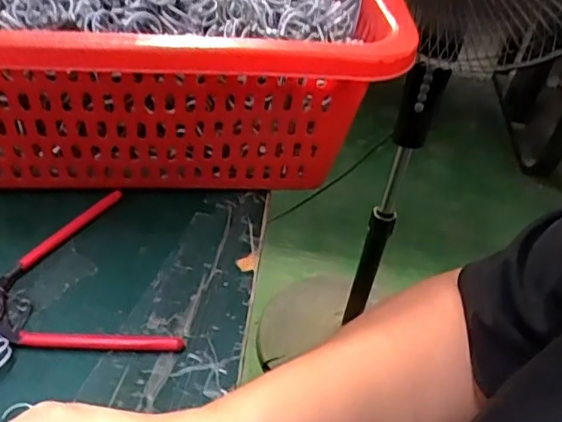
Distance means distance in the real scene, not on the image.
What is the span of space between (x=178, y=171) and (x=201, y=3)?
12.5 centimetres

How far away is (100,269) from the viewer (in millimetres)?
397

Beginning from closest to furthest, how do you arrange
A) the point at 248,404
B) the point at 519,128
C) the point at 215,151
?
the point at 248,404
the point at 215,151
the point at 519,128

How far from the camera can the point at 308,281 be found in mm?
1342

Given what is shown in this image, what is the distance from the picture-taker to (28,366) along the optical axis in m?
0.339

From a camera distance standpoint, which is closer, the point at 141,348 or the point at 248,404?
the point at 248,404

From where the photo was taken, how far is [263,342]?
4.150 ft

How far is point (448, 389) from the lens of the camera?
0.297 metres

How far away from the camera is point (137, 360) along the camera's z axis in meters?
0.349

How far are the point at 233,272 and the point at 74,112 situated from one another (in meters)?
0.157

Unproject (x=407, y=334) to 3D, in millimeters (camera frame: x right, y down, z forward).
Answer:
(68, 66, 312)

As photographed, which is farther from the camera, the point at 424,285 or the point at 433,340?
the point at 424,285

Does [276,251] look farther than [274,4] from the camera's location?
Yes

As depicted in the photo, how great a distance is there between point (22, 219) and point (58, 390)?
162 millimetres

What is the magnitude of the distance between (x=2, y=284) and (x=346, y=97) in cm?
26.4

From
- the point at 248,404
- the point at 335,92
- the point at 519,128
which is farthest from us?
the point at 519,128

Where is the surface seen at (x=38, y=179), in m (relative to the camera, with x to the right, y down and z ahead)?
(-0.188, -0.025, 0.433)

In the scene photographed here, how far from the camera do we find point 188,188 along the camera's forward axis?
458mm

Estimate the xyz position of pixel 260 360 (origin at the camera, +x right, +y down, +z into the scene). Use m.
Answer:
(-0.042, 0.308, 1.176)

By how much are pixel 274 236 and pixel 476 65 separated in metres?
0.646

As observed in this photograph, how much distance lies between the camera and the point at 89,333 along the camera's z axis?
1.168 feet

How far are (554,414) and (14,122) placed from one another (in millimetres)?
358

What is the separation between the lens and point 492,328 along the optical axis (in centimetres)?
28.5
